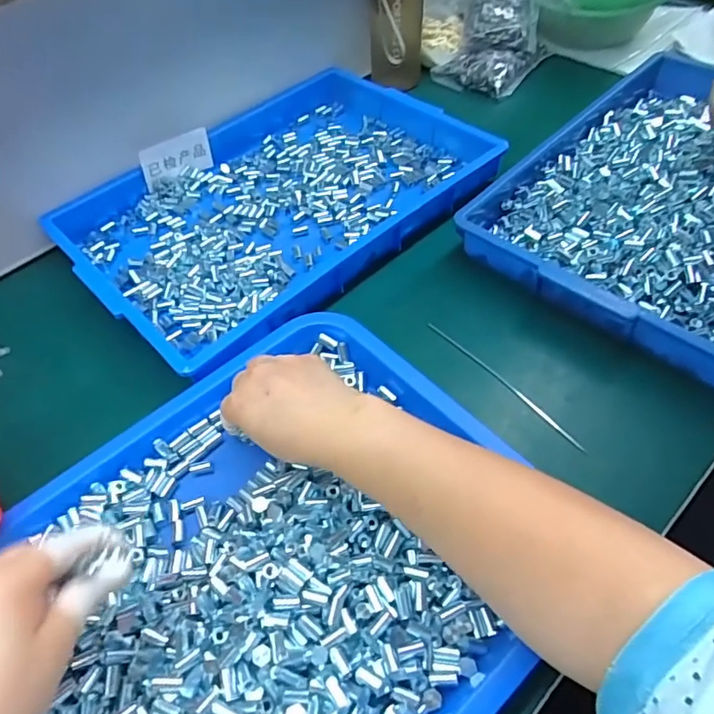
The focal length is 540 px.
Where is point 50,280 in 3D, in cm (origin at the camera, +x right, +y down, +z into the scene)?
(-32.5, -8.1, 57.2)

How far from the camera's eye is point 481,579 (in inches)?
11.79

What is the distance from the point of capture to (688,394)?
44.6 centimetres

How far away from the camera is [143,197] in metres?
0.616

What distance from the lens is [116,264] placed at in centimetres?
56.7

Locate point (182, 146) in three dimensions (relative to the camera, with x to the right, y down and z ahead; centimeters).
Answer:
(-20.1, -24.2, 62.1)

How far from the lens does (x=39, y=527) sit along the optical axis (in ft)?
1.248

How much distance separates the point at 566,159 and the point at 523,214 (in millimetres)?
93

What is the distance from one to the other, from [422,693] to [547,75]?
0.778 metres

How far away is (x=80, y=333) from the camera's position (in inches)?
21.55

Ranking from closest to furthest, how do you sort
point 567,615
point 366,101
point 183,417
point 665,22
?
point 567,615
point 183,417
point 366,101
point 665,22

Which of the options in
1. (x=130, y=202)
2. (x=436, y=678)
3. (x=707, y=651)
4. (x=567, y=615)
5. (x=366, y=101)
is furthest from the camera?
(x=366, y=101)

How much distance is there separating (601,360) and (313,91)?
0.501 m

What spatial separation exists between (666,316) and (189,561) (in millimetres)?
430

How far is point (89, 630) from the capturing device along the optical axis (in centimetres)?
33.9

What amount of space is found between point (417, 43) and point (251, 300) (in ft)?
1.446

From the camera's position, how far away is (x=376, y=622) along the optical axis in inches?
13.03

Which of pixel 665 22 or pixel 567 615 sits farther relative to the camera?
pixel 665 22

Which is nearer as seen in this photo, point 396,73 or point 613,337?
point 613,337

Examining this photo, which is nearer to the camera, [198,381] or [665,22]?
[198,381]

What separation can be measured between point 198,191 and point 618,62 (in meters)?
0.612

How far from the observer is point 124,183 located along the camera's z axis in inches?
23.92

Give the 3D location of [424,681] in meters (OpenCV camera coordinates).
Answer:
(0.040, 0.189, 0.314)
